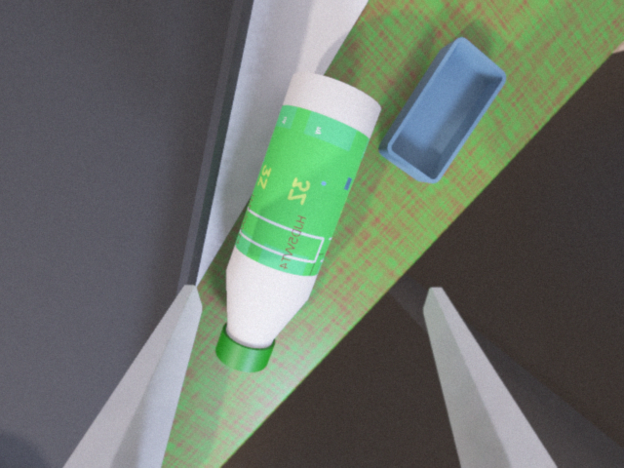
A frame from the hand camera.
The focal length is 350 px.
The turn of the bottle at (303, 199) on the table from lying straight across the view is 69 degrees.
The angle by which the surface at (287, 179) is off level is 28 degrees.
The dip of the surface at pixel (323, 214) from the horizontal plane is 28 degrees.
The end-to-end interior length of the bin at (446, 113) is 6.6 centimeters.
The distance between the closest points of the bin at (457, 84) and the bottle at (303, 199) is 1.5 centimeters.
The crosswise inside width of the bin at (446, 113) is 3.2 centimeters.
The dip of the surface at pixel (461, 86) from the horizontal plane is 0 degrees.
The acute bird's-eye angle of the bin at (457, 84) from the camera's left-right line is 57 degrees.
